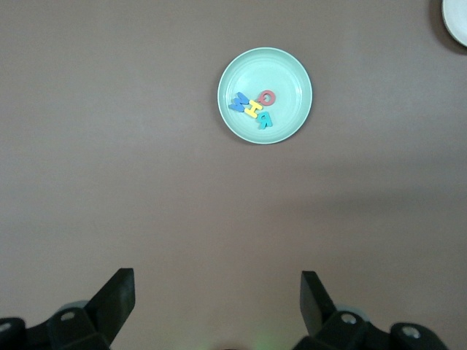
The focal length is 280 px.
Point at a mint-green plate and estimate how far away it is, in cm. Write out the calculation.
Pixel: (260, 69)
Edges: (231, 129), (298, 62)
Size in pixels = √((298 - 231)² + (129 - 62)²) = 95 px
True size ≈ 19.8 cm
Depth = focal length · true size / size in pixels = 280 · 19.8 / 95 = 58.4 cm
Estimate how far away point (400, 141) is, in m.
0.631
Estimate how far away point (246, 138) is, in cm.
61.4
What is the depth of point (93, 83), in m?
0.623
